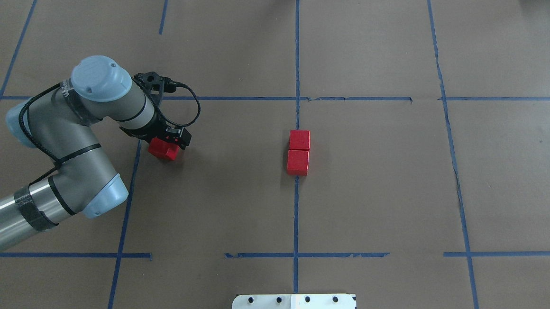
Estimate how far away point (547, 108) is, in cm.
89.1
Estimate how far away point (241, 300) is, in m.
0.710
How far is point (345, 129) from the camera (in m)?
0.866
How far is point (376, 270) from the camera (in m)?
0.746
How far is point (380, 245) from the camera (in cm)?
76.6
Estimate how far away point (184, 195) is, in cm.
79.9
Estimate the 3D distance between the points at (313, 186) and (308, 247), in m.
0.145
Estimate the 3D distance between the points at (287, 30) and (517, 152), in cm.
70.5
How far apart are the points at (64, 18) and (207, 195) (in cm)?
71.4
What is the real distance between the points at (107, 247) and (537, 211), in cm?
101.2
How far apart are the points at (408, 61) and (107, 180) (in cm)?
78.9
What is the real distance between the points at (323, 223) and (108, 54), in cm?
76.1
